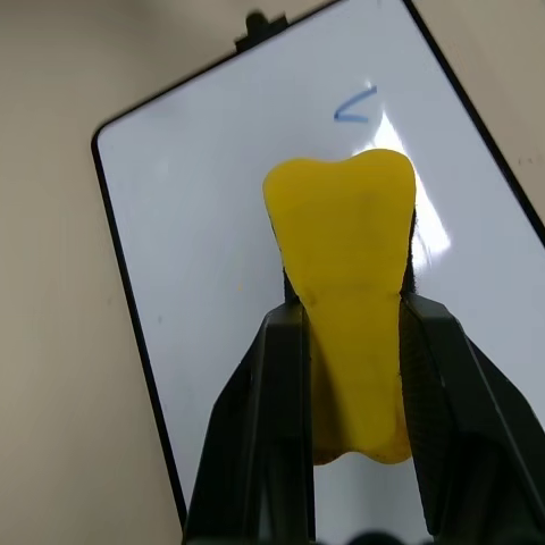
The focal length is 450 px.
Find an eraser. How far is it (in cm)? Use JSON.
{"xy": [348, 295], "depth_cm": 9.4}
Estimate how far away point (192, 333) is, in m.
0.233
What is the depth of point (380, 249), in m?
0.096
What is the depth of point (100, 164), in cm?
26.2
